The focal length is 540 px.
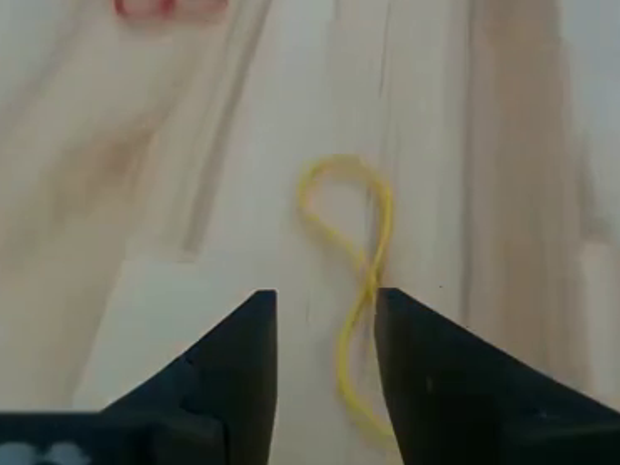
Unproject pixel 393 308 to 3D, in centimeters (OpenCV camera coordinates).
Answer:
(1.5, 1.3, 9.7)

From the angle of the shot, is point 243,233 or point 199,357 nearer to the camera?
point 199,357

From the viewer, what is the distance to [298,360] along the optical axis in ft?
0.477

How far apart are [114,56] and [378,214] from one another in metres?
0.113

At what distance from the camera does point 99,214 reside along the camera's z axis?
6.41 inches

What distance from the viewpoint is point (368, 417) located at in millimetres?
140

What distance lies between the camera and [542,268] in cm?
16.2

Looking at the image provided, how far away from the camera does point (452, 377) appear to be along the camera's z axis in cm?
7.2

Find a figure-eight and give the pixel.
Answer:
(366, 280)

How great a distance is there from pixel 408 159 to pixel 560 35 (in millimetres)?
88

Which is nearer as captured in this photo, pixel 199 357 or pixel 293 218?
pixel 199 357

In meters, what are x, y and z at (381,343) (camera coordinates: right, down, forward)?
(0.013, 0.020, 0.101)

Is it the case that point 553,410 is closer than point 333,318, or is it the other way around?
point 553,410

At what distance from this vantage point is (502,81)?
19.7 cm

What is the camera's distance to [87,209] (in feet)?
0.536

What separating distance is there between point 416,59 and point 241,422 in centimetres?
17.0

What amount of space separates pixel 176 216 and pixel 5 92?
82mm

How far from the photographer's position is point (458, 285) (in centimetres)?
15.8
